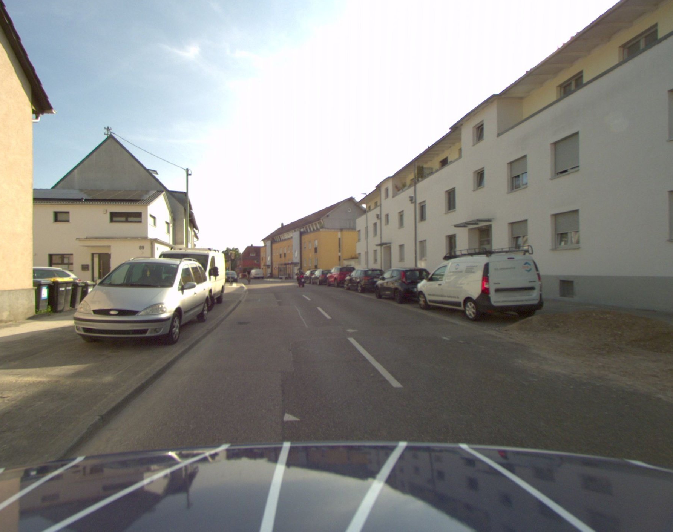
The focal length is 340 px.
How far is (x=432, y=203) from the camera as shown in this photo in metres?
24.0

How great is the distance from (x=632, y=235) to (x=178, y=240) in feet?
91.8

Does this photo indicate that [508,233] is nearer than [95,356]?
No

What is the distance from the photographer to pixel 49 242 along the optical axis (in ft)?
59.8

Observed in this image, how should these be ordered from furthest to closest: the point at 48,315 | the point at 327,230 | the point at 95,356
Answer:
the point at 327,230 → the point at 48,315 → the point at 95,356

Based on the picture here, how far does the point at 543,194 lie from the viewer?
49.1 feet

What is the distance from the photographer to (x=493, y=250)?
17.9 m

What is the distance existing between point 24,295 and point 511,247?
1841 cm

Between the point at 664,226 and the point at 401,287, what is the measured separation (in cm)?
747

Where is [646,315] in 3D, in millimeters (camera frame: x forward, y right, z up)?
(11191, 8624, -1409)

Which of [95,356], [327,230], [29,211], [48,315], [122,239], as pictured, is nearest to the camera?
[95,356]

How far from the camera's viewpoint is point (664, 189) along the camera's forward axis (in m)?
10.9

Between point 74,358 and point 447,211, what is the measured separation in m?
20.9

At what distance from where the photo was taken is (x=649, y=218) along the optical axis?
11.3 m

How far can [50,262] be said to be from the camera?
60.5 feet

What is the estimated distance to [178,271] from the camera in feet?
23.7

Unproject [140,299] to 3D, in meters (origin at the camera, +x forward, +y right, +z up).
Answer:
(5.83, -3.63, -0.62)

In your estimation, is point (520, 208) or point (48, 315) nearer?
point (48, 315)

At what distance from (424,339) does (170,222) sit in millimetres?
24561

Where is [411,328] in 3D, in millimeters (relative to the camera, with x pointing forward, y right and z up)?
(9417, 1863, -1646)

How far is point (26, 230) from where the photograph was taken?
8185 millimetres

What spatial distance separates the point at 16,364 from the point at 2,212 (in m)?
5.00
